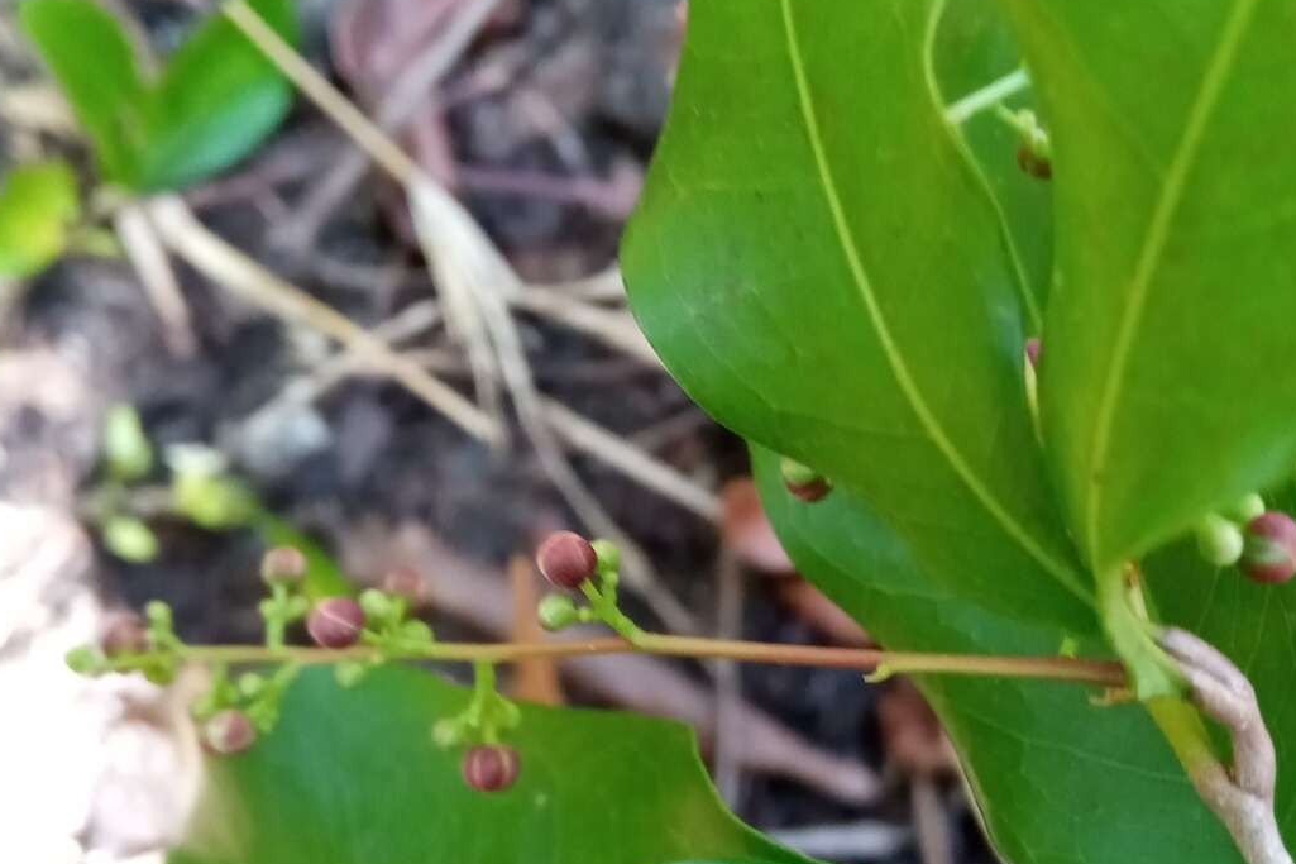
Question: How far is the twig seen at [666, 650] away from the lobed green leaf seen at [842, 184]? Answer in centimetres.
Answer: About 3.3 cm apart.

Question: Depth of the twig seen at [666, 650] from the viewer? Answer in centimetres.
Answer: About 15.6 cm from the camera.

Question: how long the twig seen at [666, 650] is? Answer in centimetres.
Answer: I'd say 6.6 cm.

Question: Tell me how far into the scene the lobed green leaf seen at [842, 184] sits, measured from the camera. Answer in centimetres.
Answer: The depth is 15.4 cm.

